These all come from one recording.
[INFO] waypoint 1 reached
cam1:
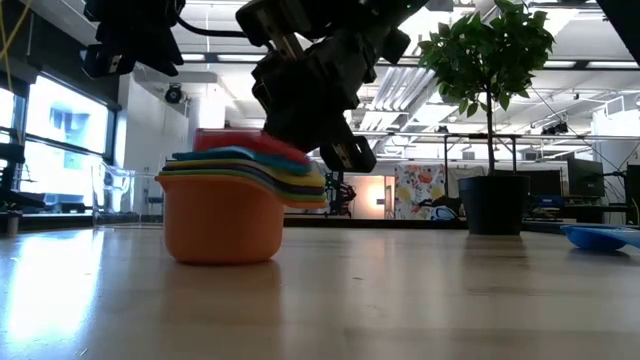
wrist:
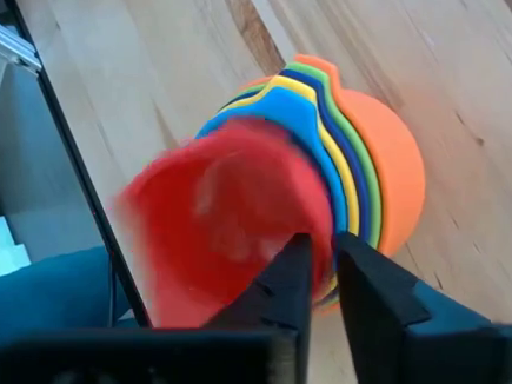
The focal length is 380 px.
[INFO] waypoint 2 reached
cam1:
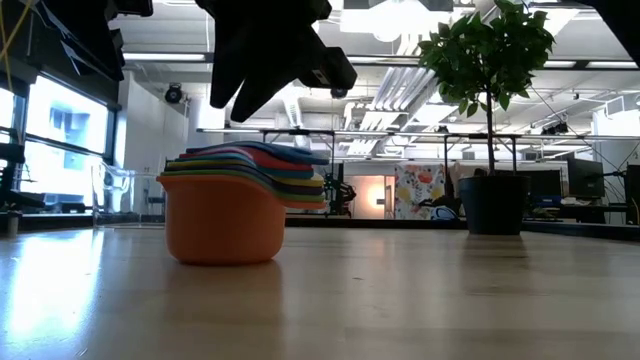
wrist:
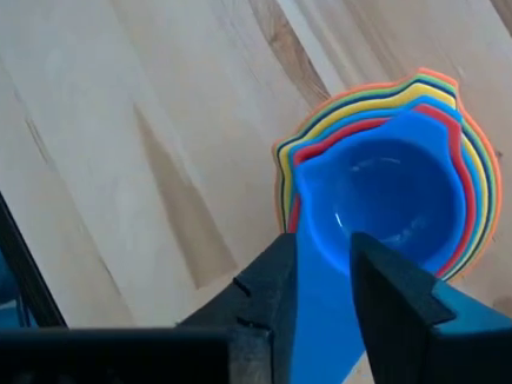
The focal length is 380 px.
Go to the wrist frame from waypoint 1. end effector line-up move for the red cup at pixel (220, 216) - left by 34 millimeters, then up by 1 millimeter
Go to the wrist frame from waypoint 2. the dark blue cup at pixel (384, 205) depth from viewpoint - 139 millimeters
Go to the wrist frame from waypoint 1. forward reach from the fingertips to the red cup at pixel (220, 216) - 18 millimeters
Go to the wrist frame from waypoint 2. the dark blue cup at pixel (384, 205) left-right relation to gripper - right
